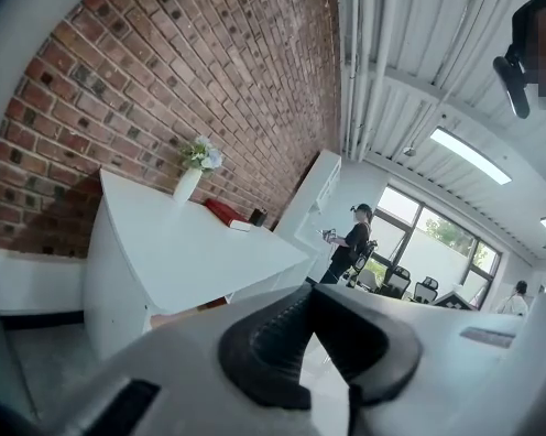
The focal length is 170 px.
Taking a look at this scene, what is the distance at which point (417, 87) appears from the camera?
3.293 ft

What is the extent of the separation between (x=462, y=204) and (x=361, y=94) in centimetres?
318.4

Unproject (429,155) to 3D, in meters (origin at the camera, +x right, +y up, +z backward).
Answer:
(2.559, 1.033, -1.873)

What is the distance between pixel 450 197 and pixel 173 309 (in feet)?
13.850

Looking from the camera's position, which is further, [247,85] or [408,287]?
[408,287]

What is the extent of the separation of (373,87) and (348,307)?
6.881 feet

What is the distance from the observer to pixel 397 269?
2522 mm

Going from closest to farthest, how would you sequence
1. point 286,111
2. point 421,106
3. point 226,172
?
point 226,172, point 286,111, point 421,106

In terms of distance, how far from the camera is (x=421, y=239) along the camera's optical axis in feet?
8.728

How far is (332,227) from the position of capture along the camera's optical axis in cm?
305.4

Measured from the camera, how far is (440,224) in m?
2.502

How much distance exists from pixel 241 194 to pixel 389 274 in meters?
3.120

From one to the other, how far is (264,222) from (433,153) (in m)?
2.848

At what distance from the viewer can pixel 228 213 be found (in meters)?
0.967

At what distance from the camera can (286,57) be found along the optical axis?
2.615ft

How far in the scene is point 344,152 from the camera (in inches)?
121.15

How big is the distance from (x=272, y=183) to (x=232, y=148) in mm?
672

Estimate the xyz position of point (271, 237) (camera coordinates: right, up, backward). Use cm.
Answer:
(-1.4, -14.8, -128.3)

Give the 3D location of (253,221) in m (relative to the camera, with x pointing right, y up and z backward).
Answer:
(-0.156, -0.031, -1.353)

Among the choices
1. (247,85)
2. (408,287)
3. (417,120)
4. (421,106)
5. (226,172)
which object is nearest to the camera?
(247,85)

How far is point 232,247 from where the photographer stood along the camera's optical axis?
682 millimetres

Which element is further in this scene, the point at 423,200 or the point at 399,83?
the point at 423,200

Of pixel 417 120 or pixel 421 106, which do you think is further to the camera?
pixel 417 120
